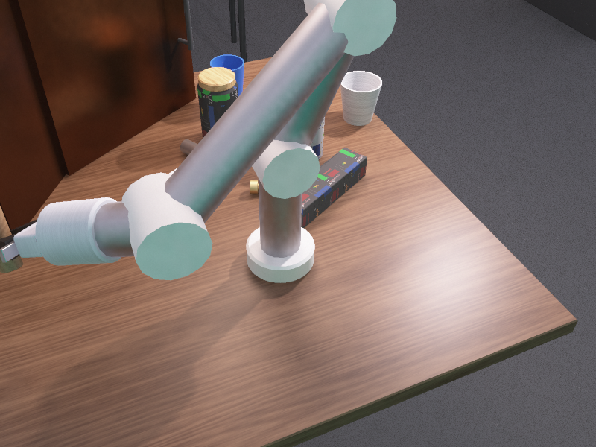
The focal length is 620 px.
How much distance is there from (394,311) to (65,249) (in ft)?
1.504

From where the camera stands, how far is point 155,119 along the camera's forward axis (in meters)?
1.230

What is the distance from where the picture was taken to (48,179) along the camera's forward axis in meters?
1.057

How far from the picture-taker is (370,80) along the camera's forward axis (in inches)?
48.82

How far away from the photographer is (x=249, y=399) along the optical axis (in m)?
0.779

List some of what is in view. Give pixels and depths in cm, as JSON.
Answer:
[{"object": "box", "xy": [332, 182], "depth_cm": 103.9}, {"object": "cup", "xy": [357, 100], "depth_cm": 119.6}]

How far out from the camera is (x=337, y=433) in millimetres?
1535

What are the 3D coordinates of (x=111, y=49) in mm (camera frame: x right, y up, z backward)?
(-323, 301, -1067)

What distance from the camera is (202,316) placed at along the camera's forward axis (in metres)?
0.877

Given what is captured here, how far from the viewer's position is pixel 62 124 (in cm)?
104.5

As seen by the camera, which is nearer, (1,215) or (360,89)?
(1,215)

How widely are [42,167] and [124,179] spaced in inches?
5.47

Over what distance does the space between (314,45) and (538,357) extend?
1.345 meters

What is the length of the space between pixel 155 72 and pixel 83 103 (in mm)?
169

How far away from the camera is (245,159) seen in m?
0.667

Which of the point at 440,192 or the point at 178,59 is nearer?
the point at 440,192

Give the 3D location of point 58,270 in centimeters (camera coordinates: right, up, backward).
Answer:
(-36.4, -7.2, -93.7)

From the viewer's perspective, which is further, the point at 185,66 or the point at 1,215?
the point at 185,66
